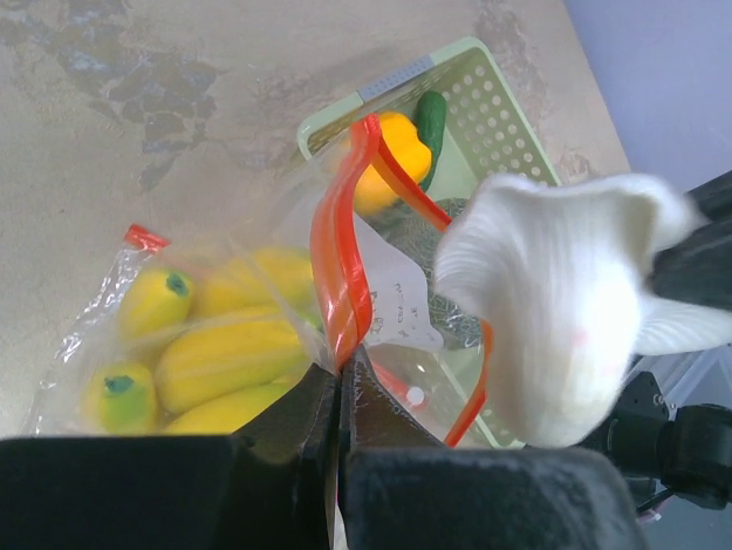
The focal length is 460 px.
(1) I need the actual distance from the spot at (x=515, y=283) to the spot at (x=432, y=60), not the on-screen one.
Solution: ~30.8 cm
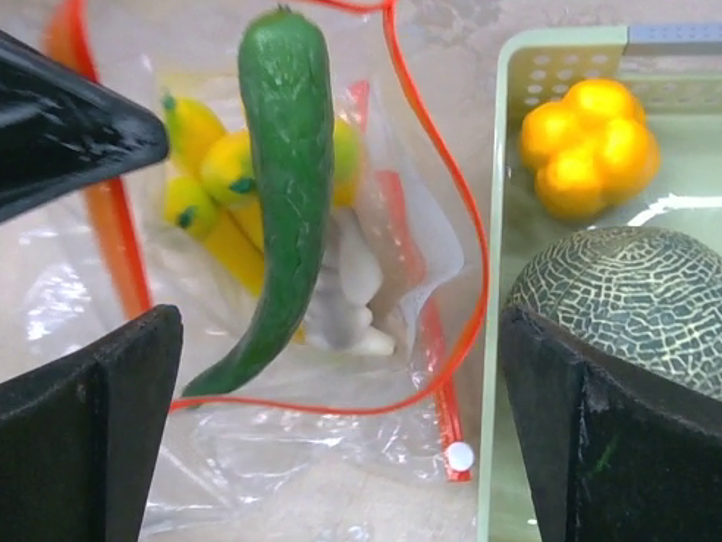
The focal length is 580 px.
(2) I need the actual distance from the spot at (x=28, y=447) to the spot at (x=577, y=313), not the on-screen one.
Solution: ~22.7 cm
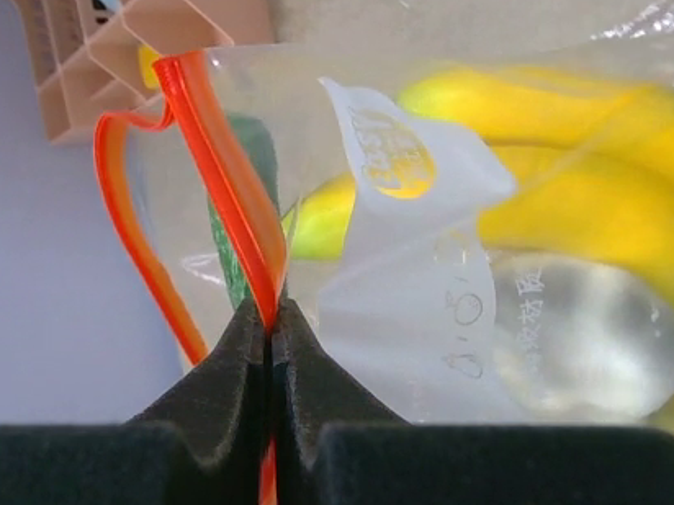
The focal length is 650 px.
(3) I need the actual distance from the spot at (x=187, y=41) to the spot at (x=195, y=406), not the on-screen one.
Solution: ~52.0 cm
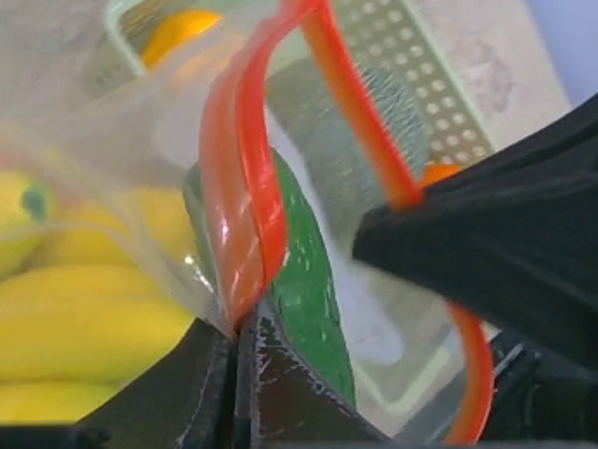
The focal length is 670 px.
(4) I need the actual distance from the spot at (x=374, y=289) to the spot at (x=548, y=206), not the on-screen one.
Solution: ~29.3 cm
